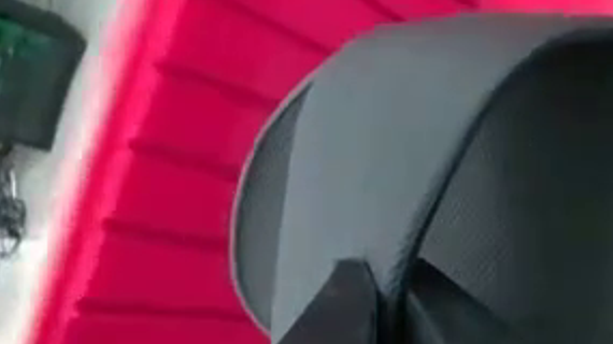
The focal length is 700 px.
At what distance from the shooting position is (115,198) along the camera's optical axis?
10.10 inches

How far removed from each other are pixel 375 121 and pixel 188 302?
19.1 cm

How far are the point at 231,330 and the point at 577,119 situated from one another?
0.675 feet

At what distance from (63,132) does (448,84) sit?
2482 mm

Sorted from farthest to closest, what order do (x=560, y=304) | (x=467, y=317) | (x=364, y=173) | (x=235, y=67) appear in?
(x=235, y=67)
(x=560, y=304)
(x=364, y=173)
(x=467, y=317)

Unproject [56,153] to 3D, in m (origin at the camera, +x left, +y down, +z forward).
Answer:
(0.856, -0.062, 2.419)

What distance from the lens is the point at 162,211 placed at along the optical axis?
0.886ft

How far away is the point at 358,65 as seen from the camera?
136 millimetres

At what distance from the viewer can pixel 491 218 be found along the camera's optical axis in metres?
0.144

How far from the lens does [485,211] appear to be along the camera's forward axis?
143 mm

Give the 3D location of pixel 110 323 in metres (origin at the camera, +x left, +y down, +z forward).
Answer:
(0.074, 0.058, 0.266)

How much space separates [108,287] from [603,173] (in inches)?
7.31

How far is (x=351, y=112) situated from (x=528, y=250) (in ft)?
0.162

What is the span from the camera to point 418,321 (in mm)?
84

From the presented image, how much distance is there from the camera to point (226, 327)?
30.7cm

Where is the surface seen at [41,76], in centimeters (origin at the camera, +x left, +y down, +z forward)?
(90.1, -32.6, 240.2)

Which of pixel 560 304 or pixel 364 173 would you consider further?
pixel 560 304

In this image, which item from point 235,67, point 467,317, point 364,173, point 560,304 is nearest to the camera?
point 467,317

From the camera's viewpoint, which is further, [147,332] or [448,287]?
[147,332]

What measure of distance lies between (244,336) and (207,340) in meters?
0.021

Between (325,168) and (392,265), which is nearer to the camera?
(392,265)

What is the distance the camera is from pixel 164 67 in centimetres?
25.7

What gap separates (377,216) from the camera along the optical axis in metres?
0.106
